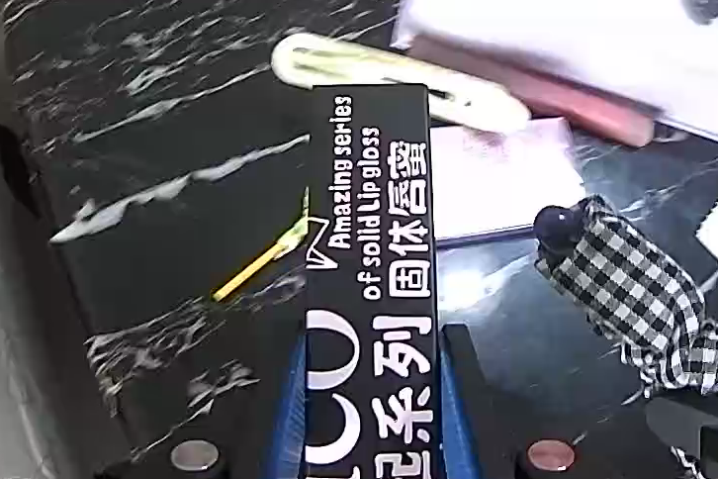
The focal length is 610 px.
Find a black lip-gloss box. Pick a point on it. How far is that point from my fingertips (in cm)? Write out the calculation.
Where the fingertips would meet: pixel (364, 339), depth ≈ 13.1 cm
Black lip-gloss box: pixel (370, 461), depth ≈ 10.1 cm
Forward = object depth - fingertip depth = 10.1 - 13.1 = -3.0 cm
Right of the fingertips ≈ 0.1 cm
Down from the fingertips ≈ 1.6 cm
Distance = sqrt(forward^2 + right^2 + down^2) = sqrt((-3.0)^2 + 0.1^2 + 1.6^2) = 3.4 cm
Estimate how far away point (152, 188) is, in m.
0.262
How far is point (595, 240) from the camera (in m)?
0.135
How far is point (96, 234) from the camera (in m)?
0.252
